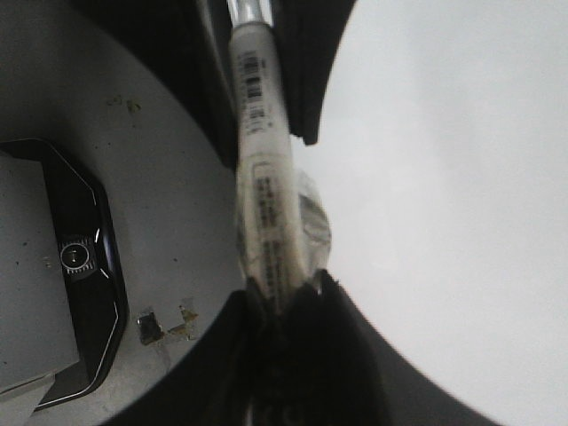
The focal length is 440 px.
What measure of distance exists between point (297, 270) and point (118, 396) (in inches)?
40.32

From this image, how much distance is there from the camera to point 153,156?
1057mm

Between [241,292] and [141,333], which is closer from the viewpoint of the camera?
[241,292]

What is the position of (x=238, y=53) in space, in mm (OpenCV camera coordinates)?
(-12, -42, 125)

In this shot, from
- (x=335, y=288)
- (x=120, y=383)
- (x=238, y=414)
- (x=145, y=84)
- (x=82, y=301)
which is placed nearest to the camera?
(x=238, y=414)

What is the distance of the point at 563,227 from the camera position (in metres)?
0.288

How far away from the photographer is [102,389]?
3.187ft

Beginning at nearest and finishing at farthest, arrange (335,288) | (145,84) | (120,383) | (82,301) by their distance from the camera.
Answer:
(335,288) → (82,301) → (120,383) → (145,84)

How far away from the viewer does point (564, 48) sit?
305mm

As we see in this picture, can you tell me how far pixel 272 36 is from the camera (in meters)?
0.124

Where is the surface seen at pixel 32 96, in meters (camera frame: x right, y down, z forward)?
(-0.558, -0.239, 0.989)

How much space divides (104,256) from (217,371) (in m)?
0.936

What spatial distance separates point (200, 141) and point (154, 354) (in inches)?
20.29

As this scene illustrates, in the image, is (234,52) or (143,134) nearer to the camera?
(234,52)

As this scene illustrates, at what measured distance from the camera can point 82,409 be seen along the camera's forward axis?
95.6 cm

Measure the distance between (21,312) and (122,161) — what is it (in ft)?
1.512

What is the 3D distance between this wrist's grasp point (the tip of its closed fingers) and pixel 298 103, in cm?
6.1

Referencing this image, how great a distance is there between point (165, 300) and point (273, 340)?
1001 mm

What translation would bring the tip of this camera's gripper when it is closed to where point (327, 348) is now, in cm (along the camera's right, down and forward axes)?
(0.6, -0.5, -3.4)

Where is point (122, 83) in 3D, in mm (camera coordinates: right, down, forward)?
(-381, -286, 1058)

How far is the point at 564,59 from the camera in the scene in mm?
304

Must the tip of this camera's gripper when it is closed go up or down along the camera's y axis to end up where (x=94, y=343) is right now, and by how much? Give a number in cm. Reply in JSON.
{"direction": "down", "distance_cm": 24.5}

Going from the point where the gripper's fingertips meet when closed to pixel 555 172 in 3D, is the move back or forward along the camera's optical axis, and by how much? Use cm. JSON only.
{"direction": "forward", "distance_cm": 17.9}

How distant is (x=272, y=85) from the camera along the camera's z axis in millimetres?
125

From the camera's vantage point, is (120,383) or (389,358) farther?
(120,383)

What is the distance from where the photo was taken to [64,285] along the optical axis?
0.810 metres

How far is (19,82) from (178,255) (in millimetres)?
524
